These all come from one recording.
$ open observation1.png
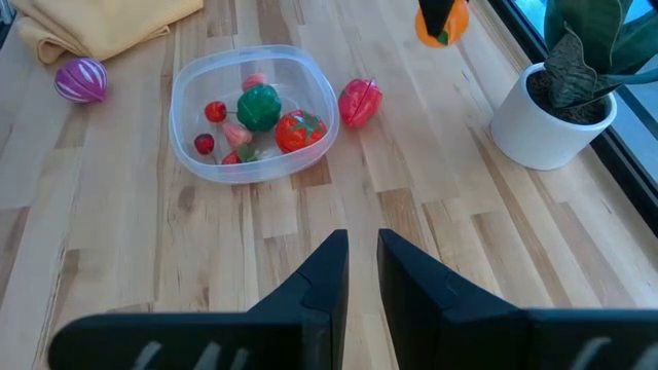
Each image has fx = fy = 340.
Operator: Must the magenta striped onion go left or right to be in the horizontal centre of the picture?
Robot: Right
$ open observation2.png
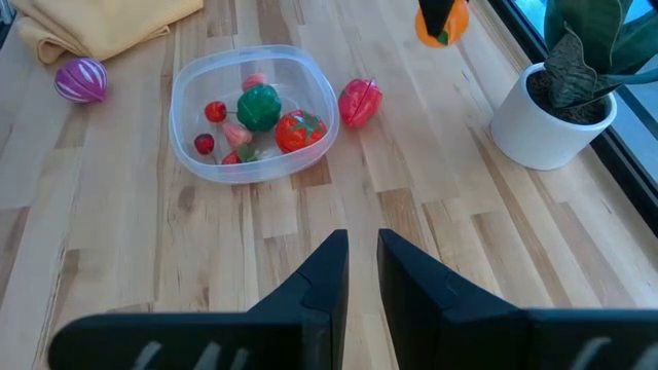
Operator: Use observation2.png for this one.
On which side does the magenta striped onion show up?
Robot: Left
